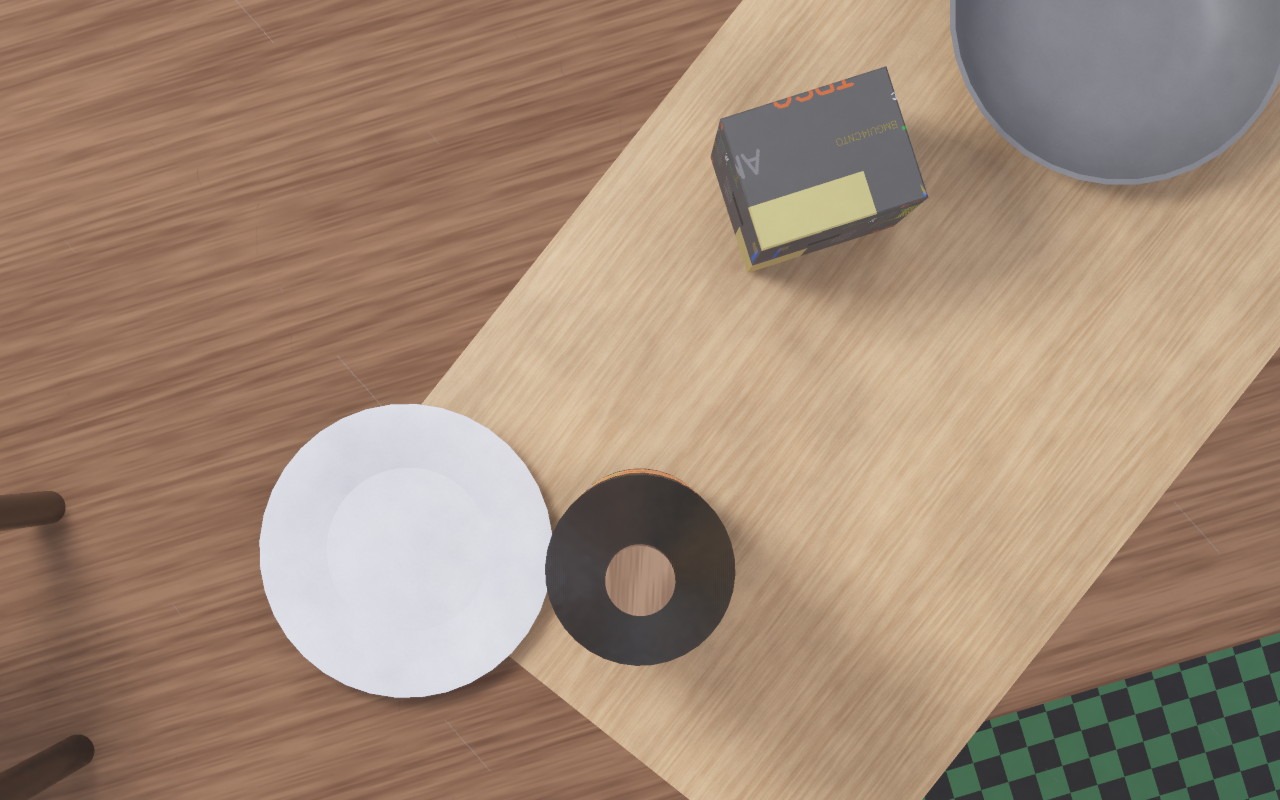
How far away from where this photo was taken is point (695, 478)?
1308 mm

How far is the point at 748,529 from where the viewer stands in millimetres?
1308

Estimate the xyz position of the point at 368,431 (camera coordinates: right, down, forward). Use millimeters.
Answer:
(-151, 18, 1295)

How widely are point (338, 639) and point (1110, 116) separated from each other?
521 mm

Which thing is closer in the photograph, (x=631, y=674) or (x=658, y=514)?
(x=658, y=514)

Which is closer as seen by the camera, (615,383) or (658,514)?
(658,514)

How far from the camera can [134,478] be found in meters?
1.309

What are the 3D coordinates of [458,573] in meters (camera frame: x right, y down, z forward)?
(-0.101, 0.097, 1.304)

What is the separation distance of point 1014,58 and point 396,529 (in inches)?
17.12

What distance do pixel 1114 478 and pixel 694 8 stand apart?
354 millimetres

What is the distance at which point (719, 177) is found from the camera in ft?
4.227

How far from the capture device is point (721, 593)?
41.93 inches

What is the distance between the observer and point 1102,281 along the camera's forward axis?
1.310 meters

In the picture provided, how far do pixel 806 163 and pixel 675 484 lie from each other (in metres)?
0.186

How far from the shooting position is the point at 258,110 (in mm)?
1312

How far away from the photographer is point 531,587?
129.3 centimetres

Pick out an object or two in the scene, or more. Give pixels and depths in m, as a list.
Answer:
- box (816, 169): 1.151 m
